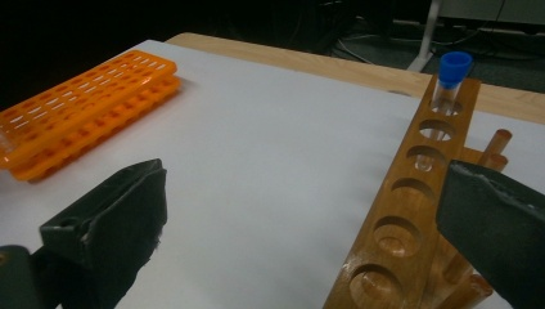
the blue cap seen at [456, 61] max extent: 23 mm
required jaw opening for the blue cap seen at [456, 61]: 16 mm
